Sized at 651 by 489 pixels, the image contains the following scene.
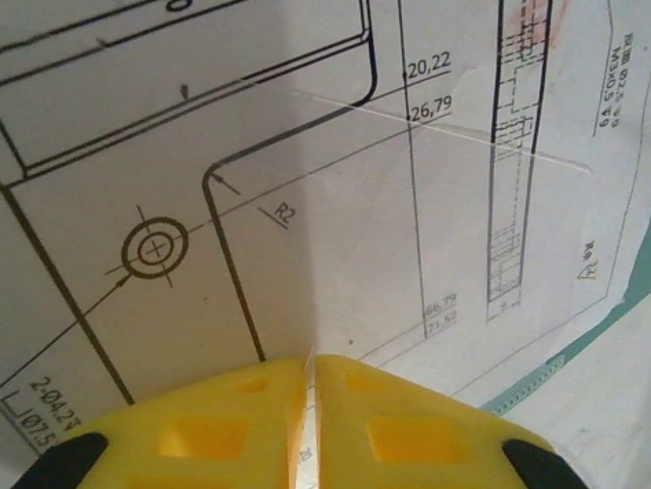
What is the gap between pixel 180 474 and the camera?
5.9 cm

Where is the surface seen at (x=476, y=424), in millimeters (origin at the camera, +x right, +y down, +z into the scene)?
(19, 23, 69)

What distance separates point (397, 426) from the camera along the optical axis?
7.2 centimetres

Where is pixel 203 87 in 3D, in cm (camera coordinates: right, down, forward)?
(-1.5, -1.9, 6.3)

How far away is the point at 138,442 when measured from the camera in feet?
0.21

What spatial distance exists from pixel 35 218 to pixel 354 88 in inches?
1.74

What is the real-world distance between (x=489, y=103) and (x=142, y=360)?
6.8cm

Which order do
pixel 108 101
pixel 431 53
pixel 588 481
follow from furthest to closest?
pixel 588 481, pixel 431 53, pixel 108 101

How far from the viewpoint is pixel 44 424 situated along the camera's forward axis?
7.5cm

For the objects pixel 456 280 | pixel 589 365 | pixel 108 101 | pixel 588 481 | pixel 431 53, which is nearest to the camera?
pixel 108 101

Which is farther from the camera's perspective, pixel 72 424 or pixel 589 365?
pixel 589 365

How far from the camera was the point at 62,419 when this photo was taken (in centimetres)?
7.6

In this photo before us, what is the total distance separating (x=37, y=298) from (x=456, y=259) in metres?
0.07

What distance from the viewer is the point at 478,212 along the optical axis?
0.335 feet

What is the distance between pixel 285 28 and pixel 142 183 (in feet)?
0.09

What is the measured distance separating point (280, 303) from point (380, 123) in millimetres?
32

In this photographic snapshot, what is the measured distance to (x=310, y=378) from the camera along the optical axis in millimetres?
99

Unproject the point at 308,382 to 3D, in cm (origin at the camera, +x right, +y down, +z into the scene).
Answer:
(-0.3, 2.5, 9.9)

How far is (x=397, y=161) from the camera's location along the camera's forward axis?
0.09 metres

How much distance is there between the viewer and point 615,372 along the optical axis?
0.593 feet

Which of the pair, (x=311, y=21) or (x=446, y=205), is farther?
(x=446, y=205)

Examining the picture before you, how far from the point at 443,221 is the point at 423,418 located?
38 millimetres

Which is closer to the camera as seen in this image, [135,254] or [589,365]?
[135,254]
